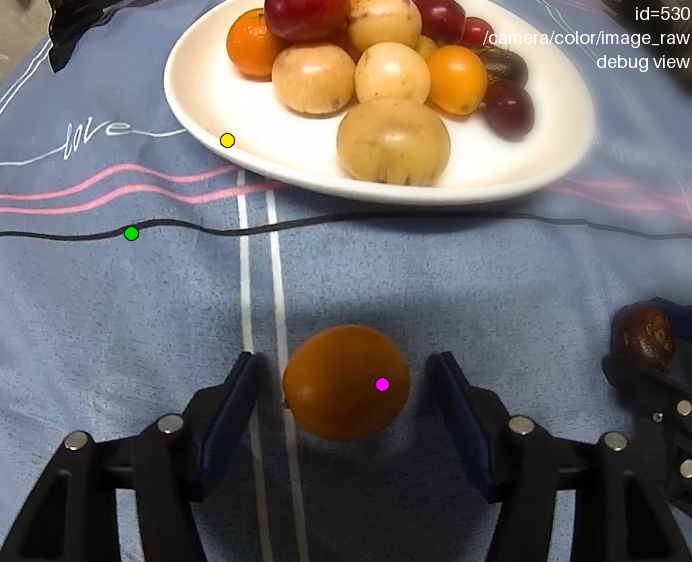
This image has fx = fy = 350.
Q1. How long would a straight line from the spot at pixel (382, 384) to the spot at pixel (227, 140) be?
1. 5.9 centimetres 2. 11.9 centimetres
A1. 2

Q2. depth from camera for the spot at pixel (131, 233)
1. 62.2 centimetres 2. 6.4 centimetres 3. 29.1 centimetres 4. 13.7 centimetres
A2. 4

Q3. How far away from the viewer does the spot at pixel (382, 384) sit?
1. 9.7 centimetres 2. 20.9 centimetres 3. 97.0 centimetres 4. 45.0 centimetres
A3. 1

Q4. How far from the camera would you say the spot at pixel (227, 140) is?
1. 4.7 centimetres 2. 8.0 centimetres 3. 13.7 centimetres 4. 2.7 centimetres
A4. 3

